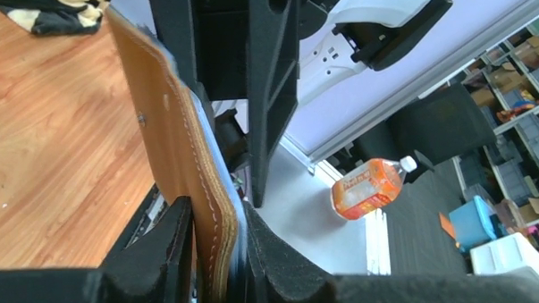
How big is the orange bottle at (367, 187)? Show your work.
Actual size ≈ 20.5 cm
Opposite edges: (334, 208), (413, 160)
Size in the image = sqrt((413 - 334)^2 + (208 - 160)^2) = 92 px
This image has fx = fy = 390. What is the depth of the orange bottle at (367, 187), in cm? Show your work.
Depth = focal length * actual size / size in the image = 390 * 20.5 / 92 = 86.9 cm
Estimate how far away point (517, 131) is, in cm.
438.7
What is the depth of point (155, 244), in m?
0.093
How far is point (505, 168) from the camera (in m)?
4.310
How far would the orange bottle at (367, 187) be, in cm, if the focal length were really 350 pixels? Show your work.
Depth = focal length * actual size / size in the image = 350 * 20.5 / 92 = 78.0 cm
